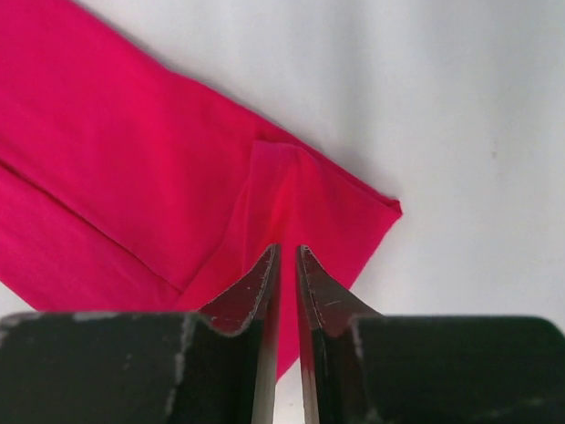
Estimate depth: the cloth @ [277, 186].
Approximately 8.0 in.

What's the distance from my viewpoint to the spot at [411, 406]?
Depth: 1.2 in.

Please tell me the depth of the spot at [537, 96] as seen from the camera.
I'd say 6.2 in.

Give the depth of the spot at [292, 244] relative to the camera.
8.1 in from the camera.

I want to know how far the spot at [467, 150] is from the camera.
6.8 in from the camera.

